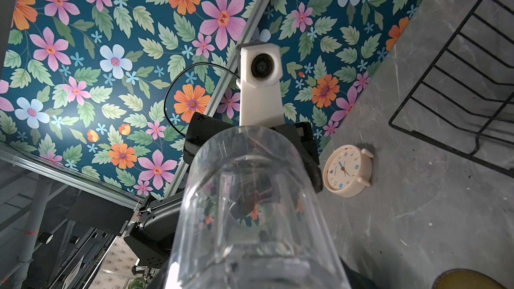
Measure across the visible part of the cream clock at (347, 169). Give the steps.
True span ≈ 12.9 cm
Edges: (344, 197), (350, 145)
Span in the image = √((350 - 344)² + (197 - 145)²) = 52 px
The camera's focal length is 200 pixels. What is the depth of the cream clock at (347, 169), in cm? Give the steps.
Distance = focal length · true span / span in the image = 200 · 12.9 / 52 = 49.6 cm
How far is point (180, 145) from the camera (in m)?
0.706
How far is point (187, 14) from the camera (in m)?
0.579
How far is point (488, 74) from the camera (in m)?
0.350
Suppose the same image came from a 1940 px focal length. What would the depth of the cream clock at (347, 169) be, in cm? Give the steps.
Distance = focal length · true span / span in the image = 1940 · 12.9 / 52 = 481.3 cm
